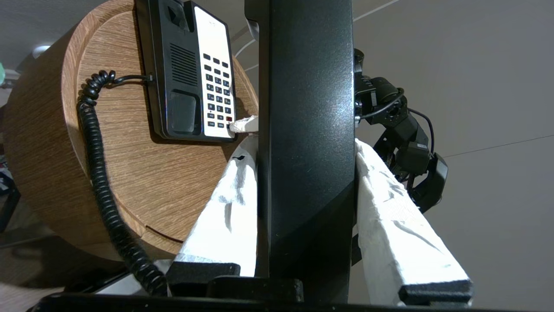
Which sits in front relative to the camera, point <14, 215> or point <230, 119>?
point <230, 119>
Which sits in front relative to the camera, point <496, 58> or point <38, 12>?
point <38, 12>
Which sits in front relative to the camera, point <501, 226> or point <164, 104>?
point <164, 104>
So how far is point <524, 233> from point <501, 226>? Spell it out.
five centimetres
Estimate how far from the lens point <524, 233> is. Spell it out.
seventy-nine centimetres
